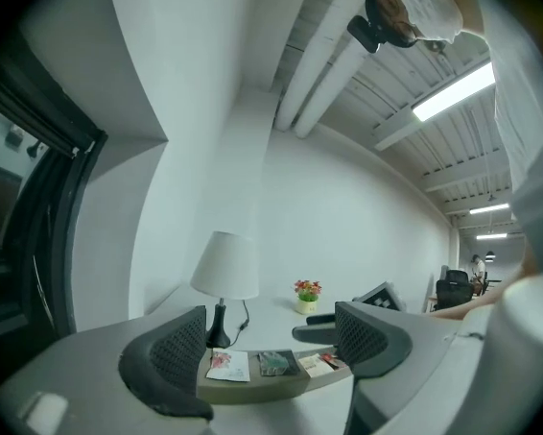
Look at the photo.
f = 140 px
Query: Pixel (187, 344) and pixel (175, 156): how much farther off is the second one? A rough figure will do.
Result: 40 cm.
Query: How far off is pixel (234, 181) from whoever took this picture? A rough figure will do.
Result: 104 cm.
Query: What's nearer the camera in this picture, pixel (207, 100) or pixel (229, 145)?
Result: Pixel (207, 100).
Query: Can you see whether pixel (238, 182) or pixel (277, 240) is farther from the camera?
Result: Pixel (277, 240).
